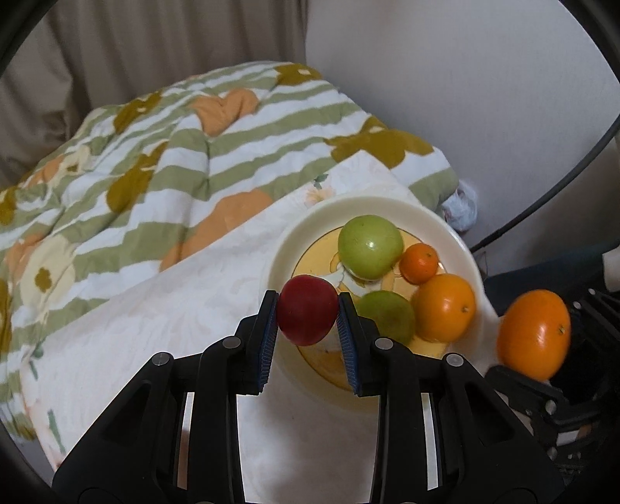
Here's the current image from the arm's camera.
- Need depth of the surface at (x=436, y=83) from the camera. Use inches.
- 20.5 inches
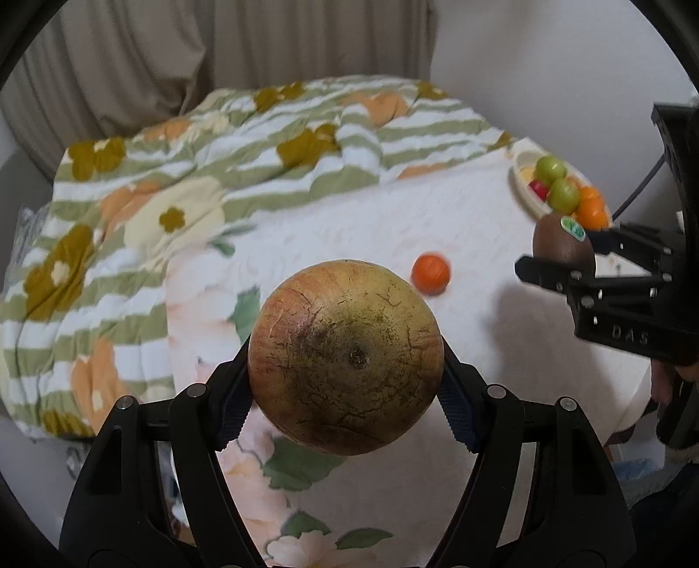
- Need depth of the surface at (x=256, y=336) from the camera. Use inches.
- 3.0 inches
